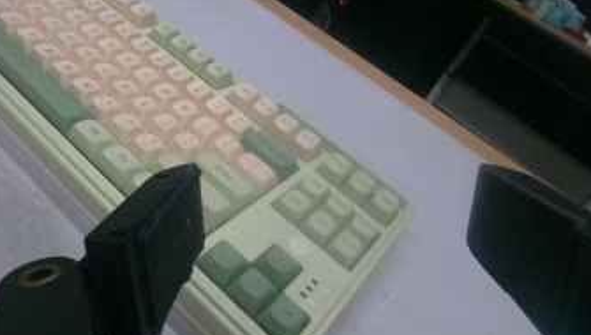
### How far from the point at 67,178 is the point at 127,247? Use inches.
6.3

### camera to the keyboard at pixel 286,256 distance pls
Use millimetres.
191

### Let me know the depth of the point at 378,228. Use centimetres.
22.2

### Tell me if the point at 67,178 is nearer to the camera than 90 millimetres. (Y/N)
N

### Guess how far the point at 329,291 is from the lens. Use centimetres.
19.2

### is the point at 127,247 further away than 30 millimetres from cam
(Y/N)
Y

